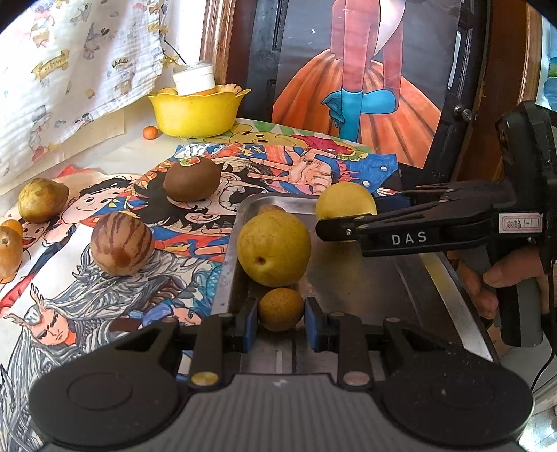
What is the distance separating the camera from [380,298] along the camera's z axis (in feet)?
0.64

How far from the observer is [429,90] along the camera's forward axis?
688 mm

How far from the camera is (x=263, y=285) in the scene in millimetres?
190

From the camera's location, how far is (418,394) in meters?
0.05

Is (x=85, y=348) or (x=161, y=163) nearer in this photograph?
(x=85, y=348)

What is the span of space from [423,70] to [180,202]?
900mm

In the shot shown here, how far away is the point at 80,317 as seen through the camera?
0.444 ft

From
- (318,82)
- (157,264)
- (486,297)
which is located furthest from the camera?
(318,82)

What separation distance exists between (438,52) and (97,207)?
1.05 meters

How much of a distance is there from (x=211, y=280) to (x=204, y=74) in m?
0.43

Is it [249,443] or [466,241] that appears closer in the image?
[249,443]

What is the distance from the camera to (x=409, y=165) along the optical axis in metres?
0.87

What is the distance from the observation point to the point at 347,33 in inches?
24.06

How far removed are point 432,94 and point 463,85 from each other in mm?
155

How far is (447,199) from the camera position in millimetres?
157

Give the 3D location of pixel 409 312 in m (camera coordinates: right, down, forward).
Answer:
(0.103, 0.057, 0.185)

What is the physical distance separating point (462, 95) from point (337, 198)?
0.93 metres

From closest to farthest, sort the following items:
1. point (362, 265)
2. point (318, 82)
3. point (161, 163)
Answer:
point (362, 265) → point (161, 163) → point (318, 82)

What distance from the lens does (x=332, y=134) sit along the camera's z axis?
836 mm

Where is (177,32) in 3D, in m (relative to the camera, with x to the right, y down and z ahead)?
(-0.268, -0.541, 0.460)

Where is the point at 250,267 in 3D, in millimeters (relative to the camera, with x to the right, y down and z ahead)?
(-20, 17, 170)

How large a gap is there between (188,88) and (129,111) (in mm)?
140

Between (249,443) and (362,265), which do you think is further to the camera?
(362,265)
